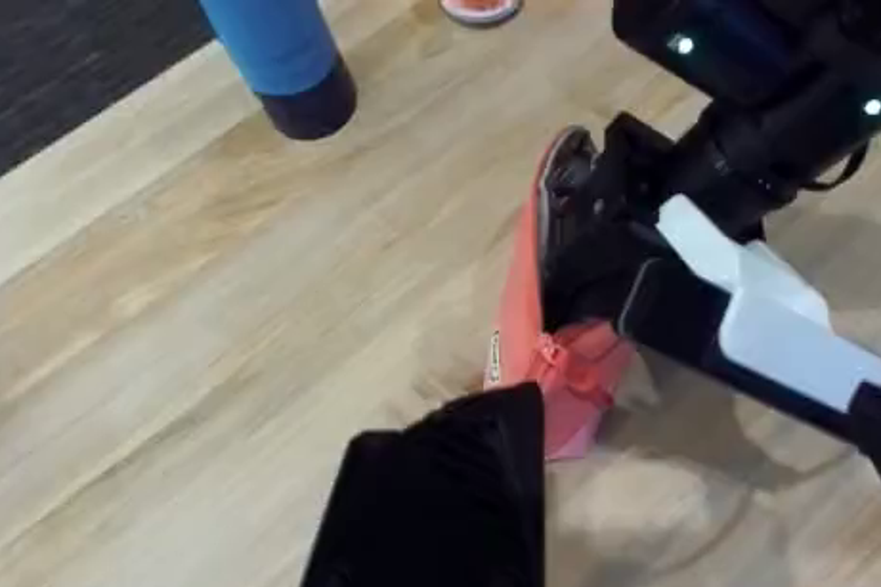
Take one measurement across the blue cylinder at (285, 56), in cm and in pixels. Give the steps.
Actual span ≈ 7.0 cm
Endpoints: (244, 78), (331, 34)
Span in the image = sqrt((331 - 244)^2 + (78 - 34)^2) = 97 px
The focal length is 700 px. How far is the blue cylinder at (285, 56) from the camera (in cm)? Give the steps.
Depth = focal length * actual span / span in the image = 700 * 7.0 / 97 = 50.5 cm
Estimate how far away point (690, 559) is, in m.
0.465
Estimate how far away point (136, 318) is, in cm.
52.7
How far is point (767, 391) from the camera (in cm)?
23.8
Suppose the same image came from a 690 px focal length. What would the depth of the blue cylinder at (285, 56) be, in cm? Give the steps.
Depth = focal length * actual span / span in the image = 690 * 7.0 / 97 = 49.8 cm
